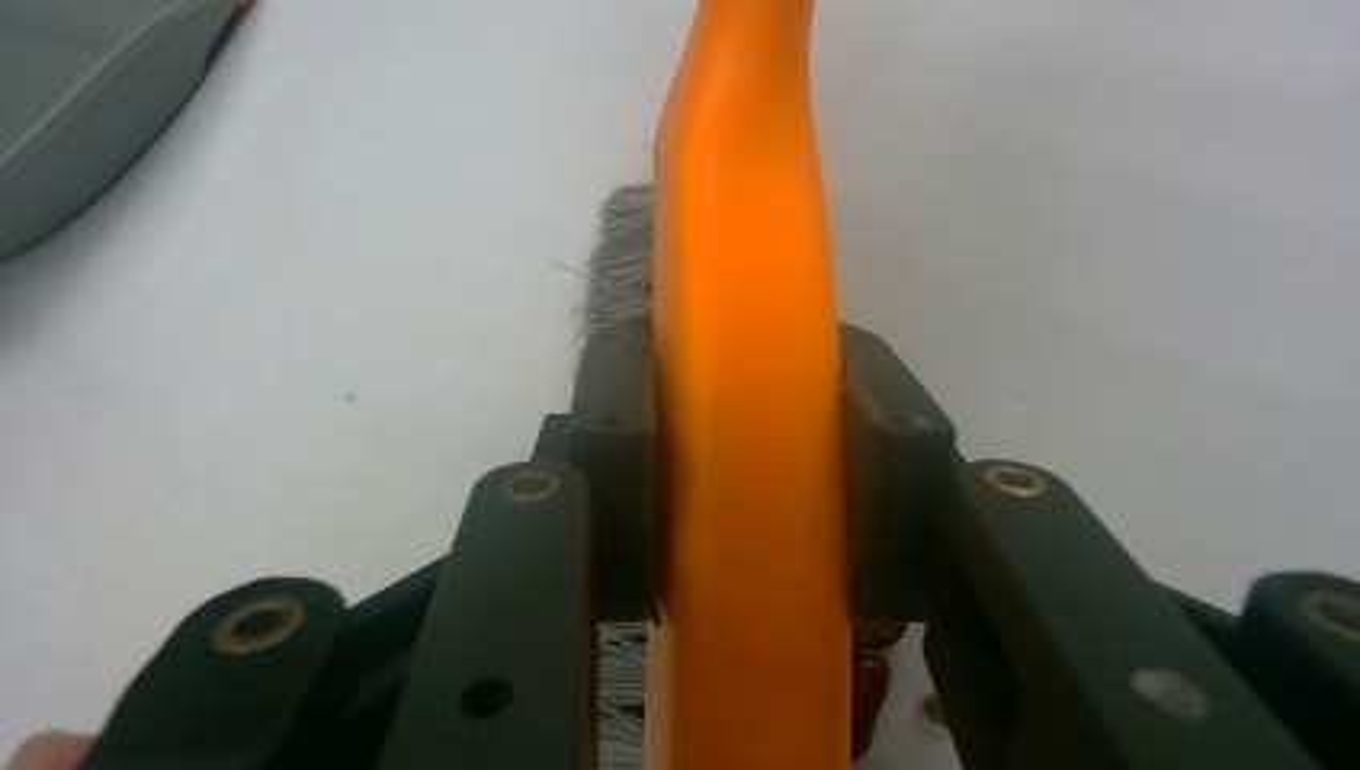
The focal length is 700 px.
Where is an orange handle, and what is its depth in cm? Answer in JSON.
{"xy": [748, 675], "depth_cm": 7.6}
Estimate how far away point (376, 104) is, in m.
0.192
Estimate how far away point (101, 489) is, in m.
0.185
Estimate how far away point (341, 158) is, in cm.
19.0
